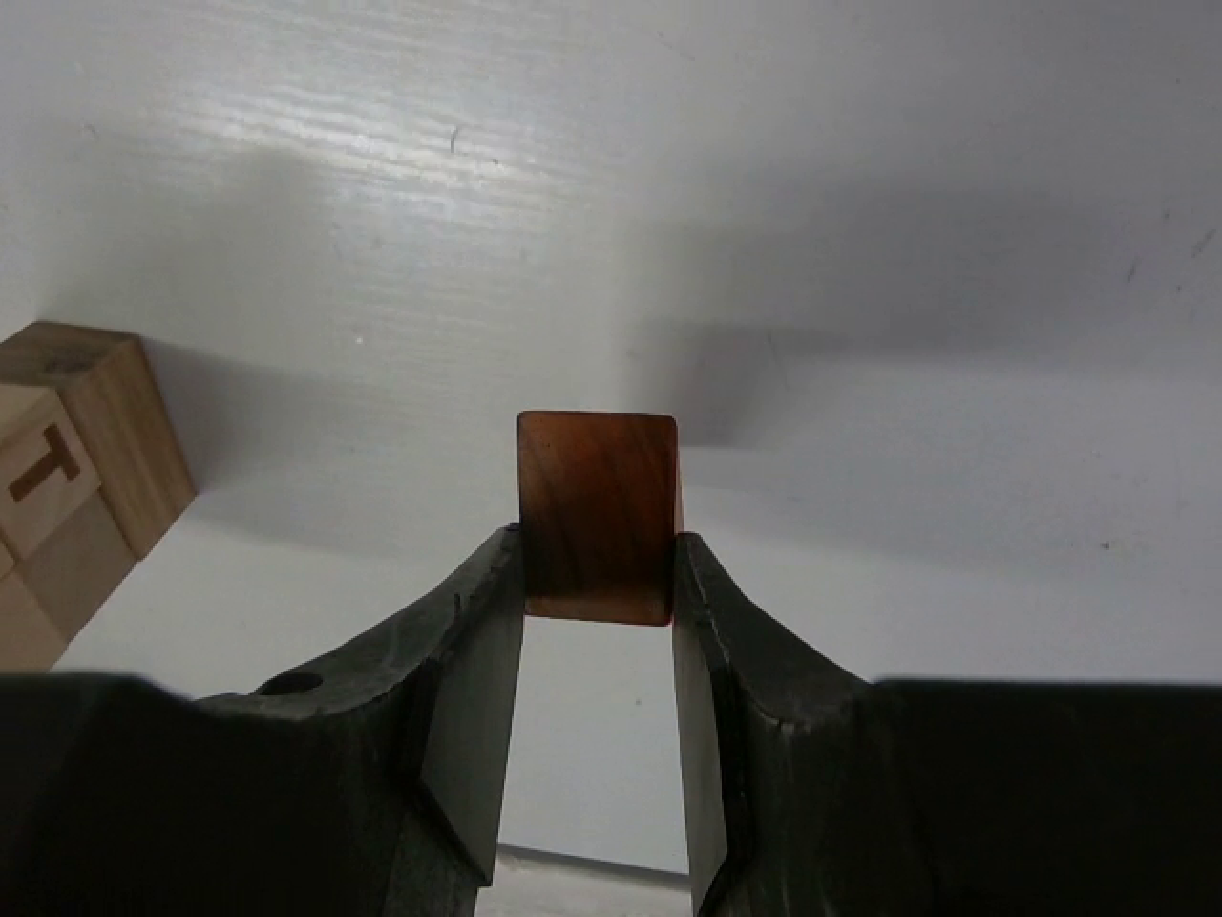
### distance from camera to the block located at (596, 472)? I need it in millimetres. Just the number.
138

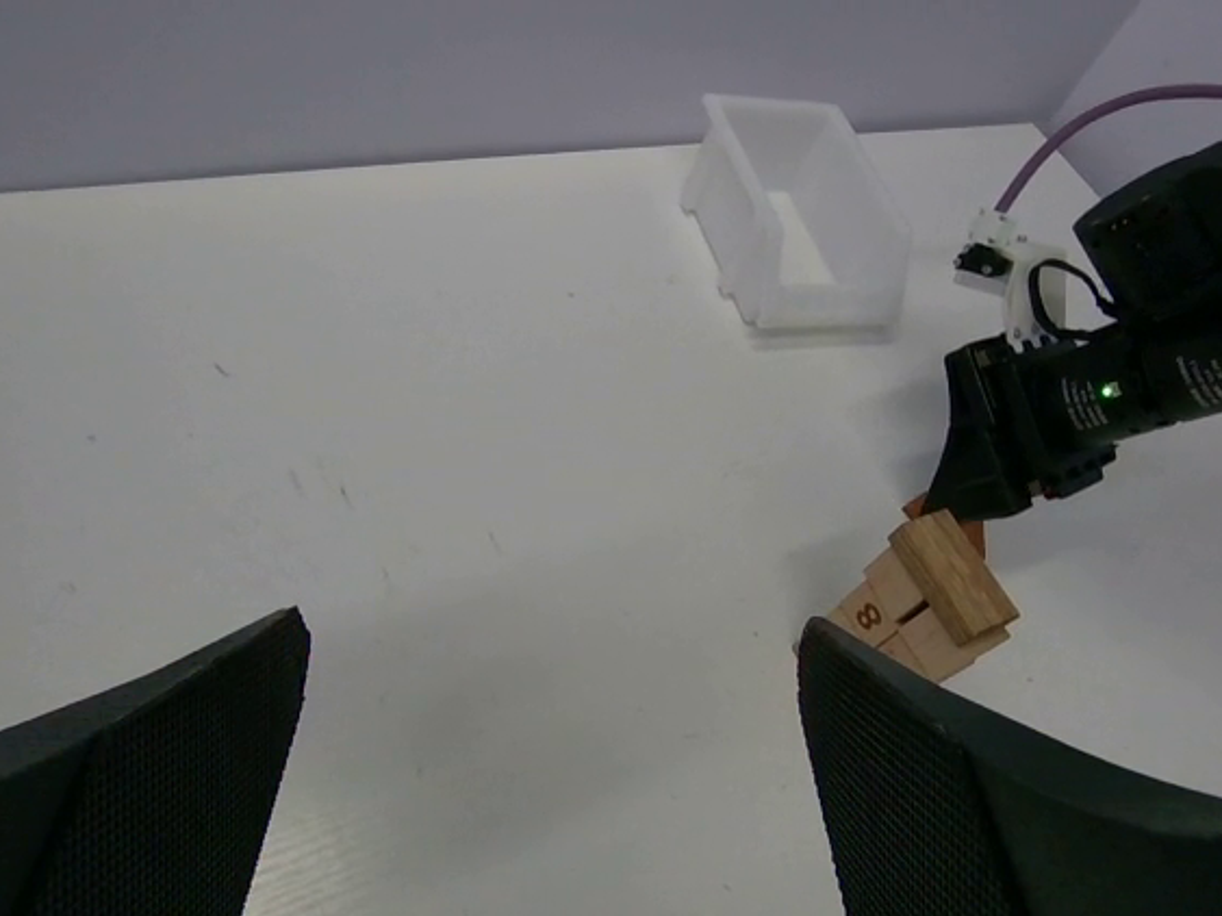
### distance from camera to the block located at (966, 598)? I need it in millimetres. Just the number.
379

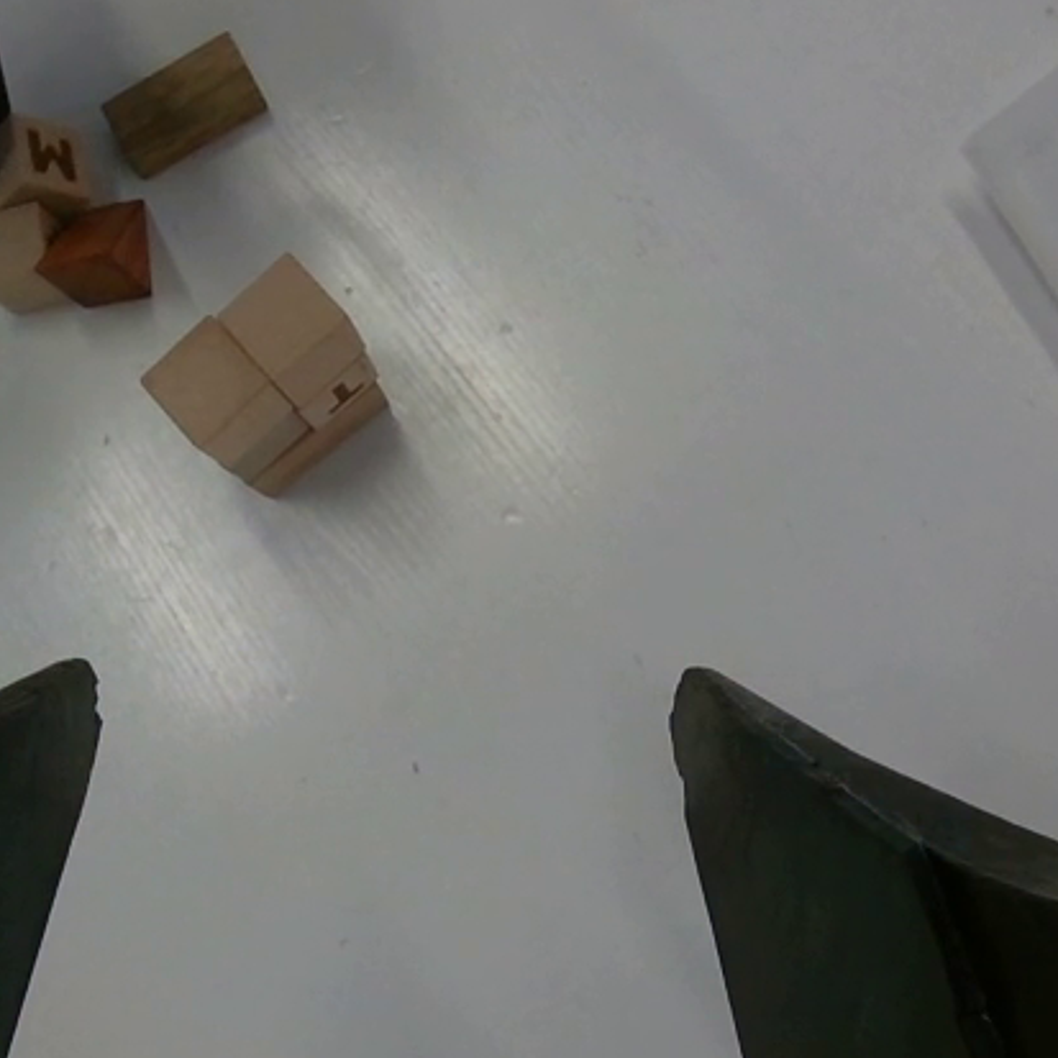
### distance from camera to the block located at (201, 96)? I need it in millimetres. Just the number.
393

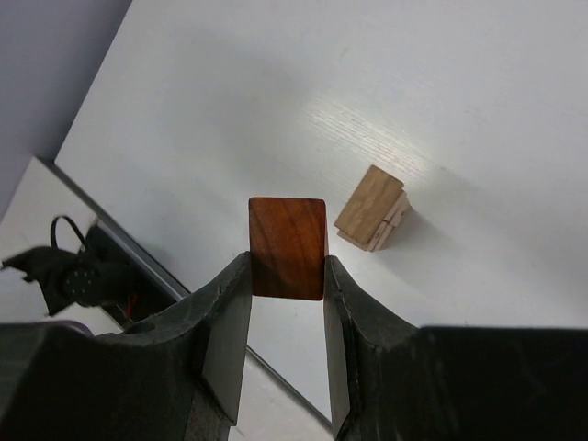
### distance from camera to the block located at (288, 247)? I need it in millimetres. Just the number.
140

